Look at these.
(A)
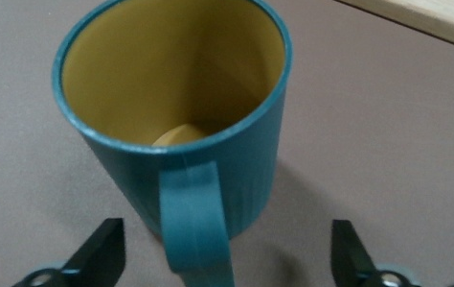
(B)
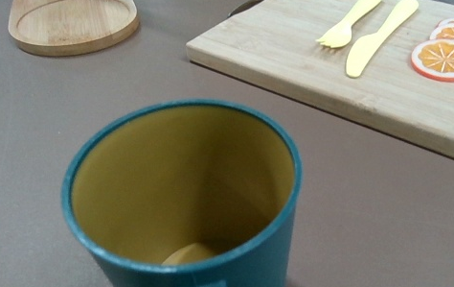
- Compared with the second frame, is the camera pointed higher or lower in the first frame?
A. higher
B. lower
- B. lower
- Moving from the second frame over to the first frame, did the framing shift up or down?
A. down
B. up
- A. down
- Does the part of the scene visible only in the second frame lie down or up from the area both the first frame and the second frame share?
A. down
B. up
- B. up
